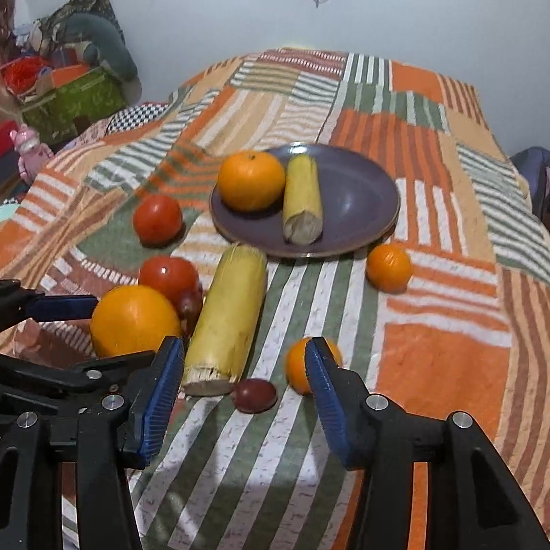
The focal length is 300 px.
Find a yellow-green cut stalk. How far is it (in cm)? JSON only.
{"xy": [217, 354], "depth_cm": 16.6}
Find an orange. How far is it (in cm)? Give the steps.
Location: (252, 179)
Edge pixels: (217, 181), (285, 181)
Apparent size = 285 − 217 = 68 px
Actual size ≈ 6.6 cm
Depth = focal length × actual size / apparent size = 300 × 6.6 / 68 = 29.1 cm
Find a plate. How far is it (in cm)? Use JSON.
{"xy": [360, 196], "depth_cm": 28.2}
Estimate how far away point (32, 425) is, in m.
0.058
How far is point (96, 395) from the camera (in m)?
0.114
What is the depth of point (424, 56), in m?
0.848
